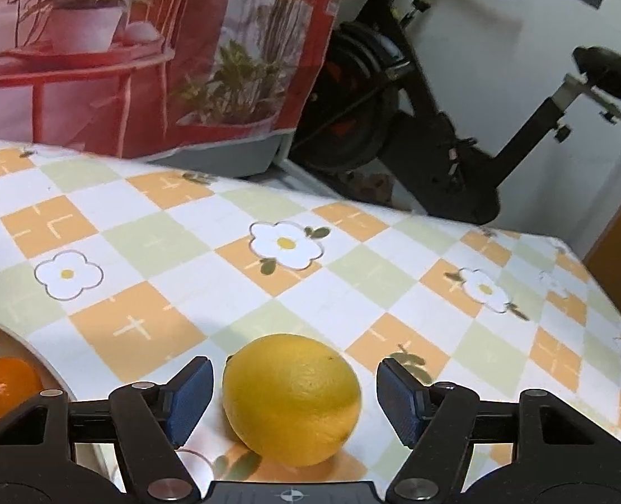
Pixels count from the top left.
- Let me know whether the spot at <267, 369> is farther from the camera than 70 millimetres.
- Yes.
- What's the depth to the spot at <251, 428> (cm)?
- 15 centimetres.
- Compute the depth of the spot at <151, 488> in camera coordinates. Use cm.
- 6 centimetres.
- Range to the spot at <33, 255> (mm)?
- 218 millimetres.
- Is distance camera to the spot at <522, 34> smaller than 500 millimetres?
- No.
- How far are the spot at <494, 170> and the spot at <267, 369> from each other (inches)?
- 41 inches.
